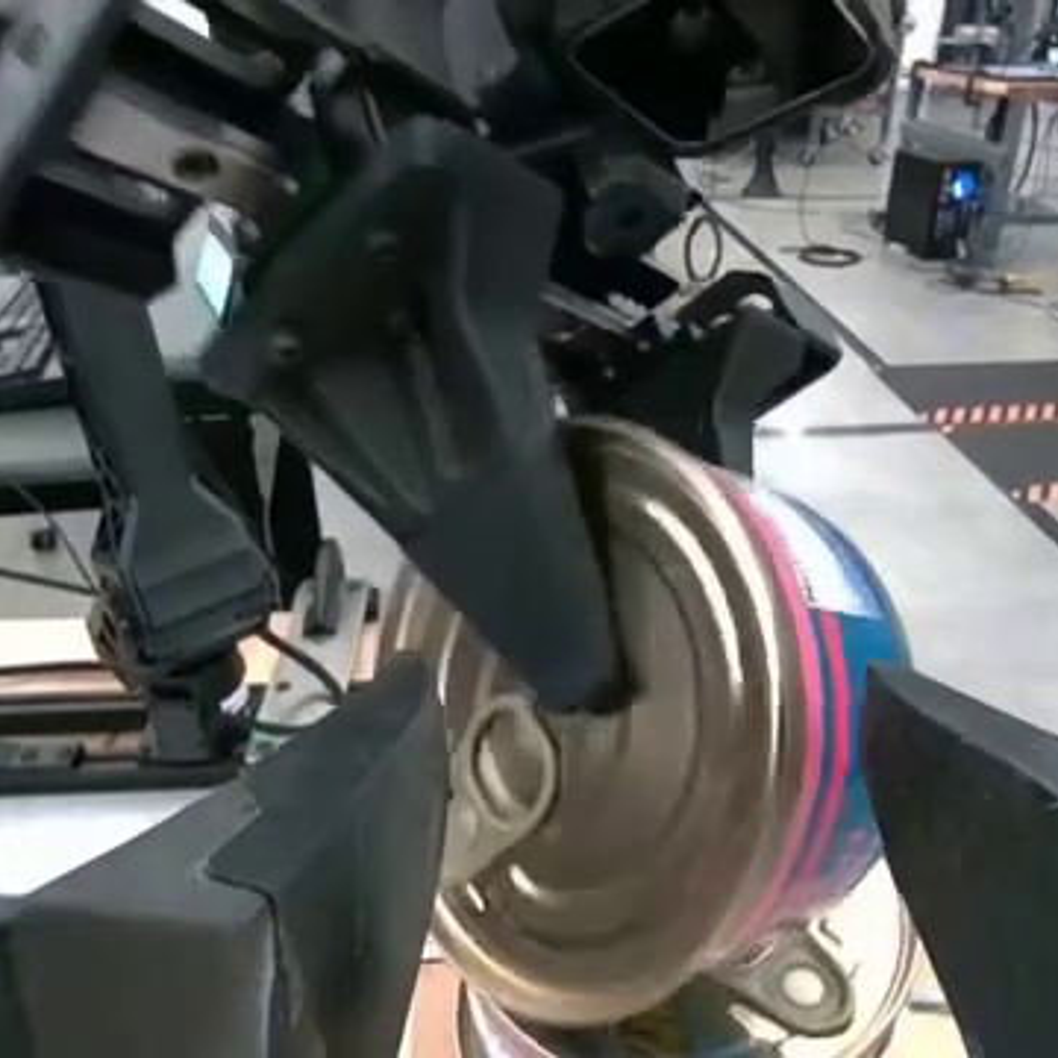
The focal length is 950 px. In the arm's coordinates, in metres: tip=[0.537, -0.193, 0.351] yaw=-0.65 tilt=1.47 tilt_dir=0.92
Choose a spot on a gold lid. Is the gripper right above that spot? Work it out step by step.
Gold lid: pixel (650, 739)
Spot straight below the gripper: (640, 960)
Error right in the picture ≈ 0.001 m
Error up in the picture ≈ 0.017 m
Picture right, in the arm's axes = (cos(yaw), sin(yaw)) = (cos(-0.65), sin(-0.65)) = (0.796, -0.605)
Picture up, in the arm's axes = (-sin(yaw), cos(yaw)) = (0.605, 0.796)
Move = error right · picture right + error up · picture up = 0.001 · (0.796, -0.605) + 0.017 · (0.605, 0.796) = (0.011, 0.013) m
Target = tip + move = (0.537, -0.193) + (0.011, 0.013) = (0.548, -0.180) m
Length of the move = √(0.011² + 0.013²) = 0.017 m
Lined up (within 0.02 m)? 0.017 < 0.02, so yes
